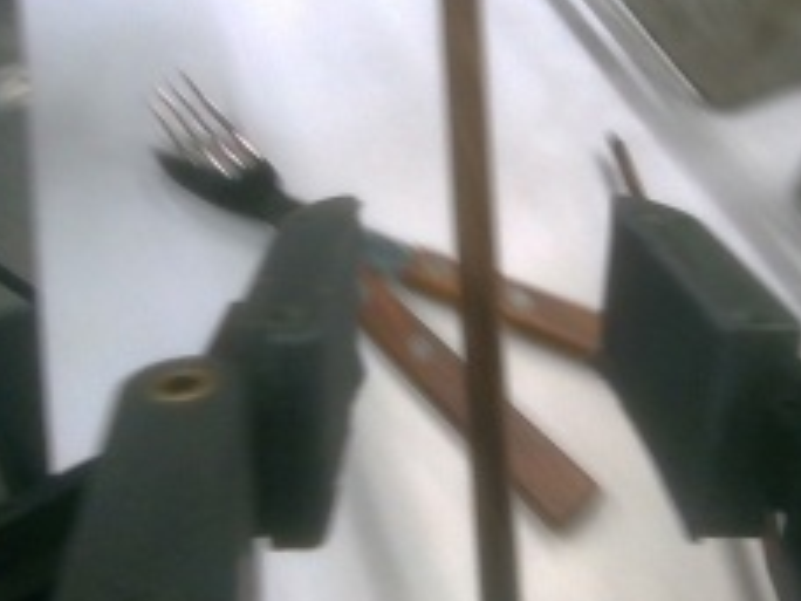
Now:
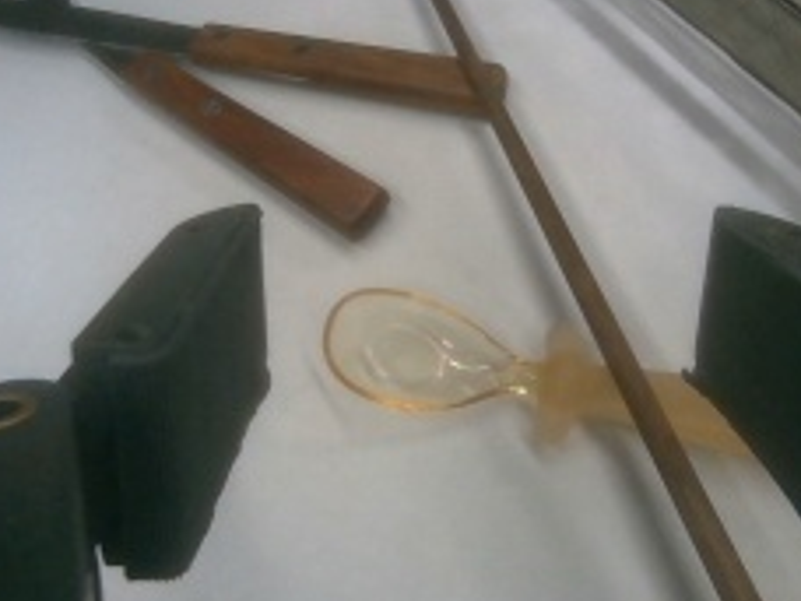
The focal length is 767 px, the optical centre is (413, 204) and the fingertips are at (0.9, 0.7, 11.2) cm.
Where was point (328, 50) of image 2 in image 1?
[540, 303]
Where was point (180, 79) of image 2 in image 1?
[391, 305]
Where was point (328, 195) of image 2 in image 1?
[538, 479]
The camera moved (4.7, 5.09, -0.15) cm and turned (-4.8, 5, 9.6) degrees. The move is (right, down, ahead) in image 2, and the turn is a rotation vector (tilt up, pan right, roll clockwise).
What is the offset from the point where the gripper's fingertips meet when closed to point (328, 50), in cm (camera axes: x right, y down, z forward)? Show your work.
Same point in image 1: (540, 303)
Lens distortion: small
Without the rotation = (540, 303) rotated by (4.8, -5, -9.6) degrees = (481, 221)
Shift in y = 221 - 50 = 171 px
Pixels from centre = 221 - 204 = 17 px
Depth = (focal length * move down - pixels from centre * move ahead) / shift = (767 * 5.09 - 17 * (-0.15)) / 171 = (3904.03 - (-2.55)) / 171 = 3906.58 / 171 = 22.8 cm
Right of the camera = (x - centre x) * depth / focal length = (328 - 413) * 22.8 / 767 = -2.5 cm
Down from the camera = (y - centre y) * depth / focal length = (50 - 204) * 22.8 / 767 = -4.6 cm
Offset = (right, down, depth) - fingertips = (-2.5, -4.6, 22.8) - (0.9, 0.7, 11.2) = (-3.4, -5.3, 11.6) cm
Would the fingertips close on that exact spot? no
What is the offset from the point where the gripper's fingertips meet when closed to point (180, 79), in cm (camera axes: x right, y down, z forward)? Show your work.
Same point in image 1: (391, 305)
Lens distortion: small
Without the rotation = (391, 305) rotated by (4.8, -5, -9.6) degrees = (336, 249)
Shift in y = 249 - 79 = 170 px
Pixels from centre = 249 - 204 = 45 px
Depth = (focal length * move down - pixels from centre * move ahead) / shift = (767 * 5.09 - 45 * (-0.15)) / 170 = (3904.03 - (-6.75)) / 170 = 3910.78 / 170 = 23.0 cm
Right of the camera = (x - centre x) * depth / focal length = (180 - 413) * 23.0 / 767 = -7.0 cm
Down from the camera = (y - centre y) * depth / focal length = (79 - 204) * 23.0 / 767 = -3.7 cm
Offset = (right, down, depth) - fingertips = (-7.0, -3.7, 23.0) - (0.9, 0.7, 11.2) = (-7.9, -4.4, 11.8) cm
Would the fingertips close on that exact spot? no
